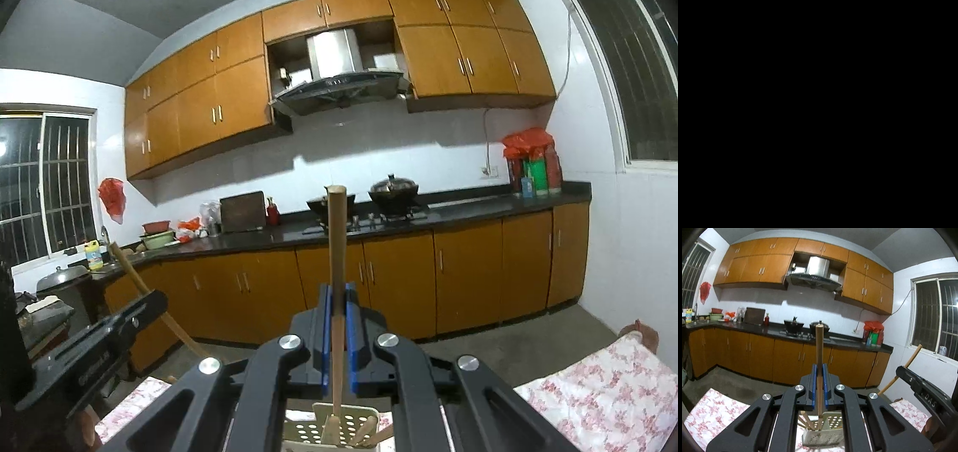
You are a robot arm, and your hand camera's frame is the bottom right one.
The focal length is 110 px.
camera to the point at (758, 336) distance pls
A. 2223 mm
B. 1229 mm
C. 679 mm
B. 1229 mm
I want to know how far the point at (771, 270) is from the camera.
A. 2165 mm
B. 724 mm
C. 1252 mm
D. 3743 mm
C. 1252 mm
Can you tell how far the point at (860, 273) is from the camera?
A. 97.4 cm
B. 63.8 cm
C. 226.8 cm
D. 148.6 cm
D. 148.6 cm
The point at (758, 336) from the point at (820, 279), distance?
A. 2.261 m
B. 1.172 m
B. 1.172 m
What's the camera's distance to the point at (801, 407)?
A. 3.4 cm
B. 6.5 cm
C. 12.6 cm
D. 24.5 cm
B. 6.5 cm
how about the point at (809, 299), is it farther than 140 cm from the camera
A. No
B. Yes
B. Yes
